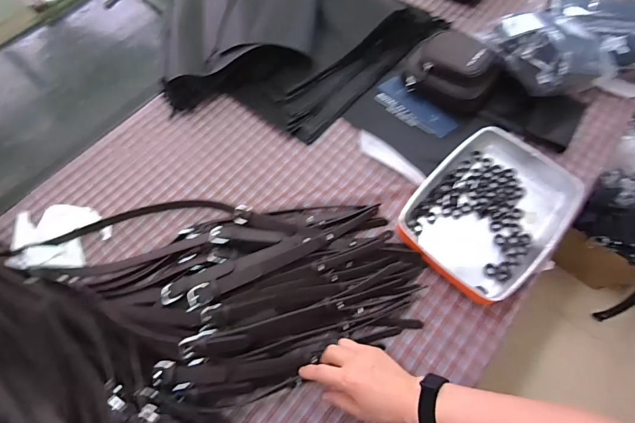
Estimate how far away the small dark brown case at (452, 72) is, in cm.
72.6
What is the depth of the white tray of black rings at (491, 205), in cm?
61.9
